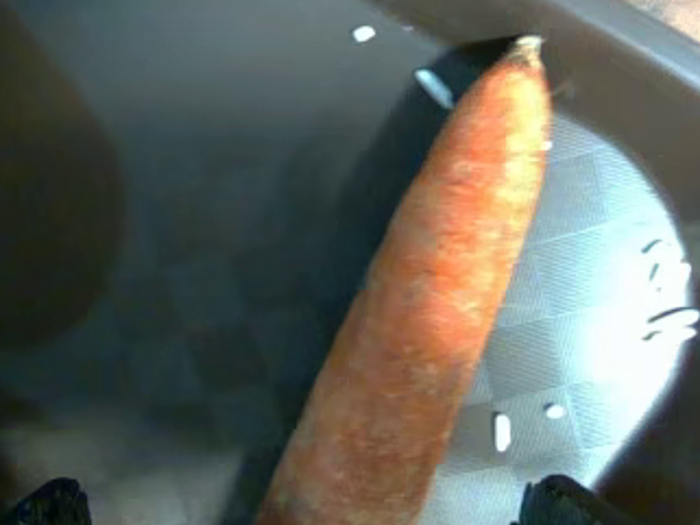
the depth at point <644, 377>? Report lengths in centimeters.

12.0cm or so.

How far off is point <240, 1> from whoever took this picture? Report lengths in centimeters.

Depth: 11.1cm.

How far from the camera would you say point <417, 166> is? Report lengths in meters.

0.115m.

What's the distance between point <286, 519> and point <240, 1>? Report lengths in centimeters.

Roughly 8.1cm in a straight line.

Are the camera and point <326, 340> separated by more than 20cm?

no

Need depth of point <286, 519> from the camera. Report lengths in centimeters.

10.9cm, roughly.

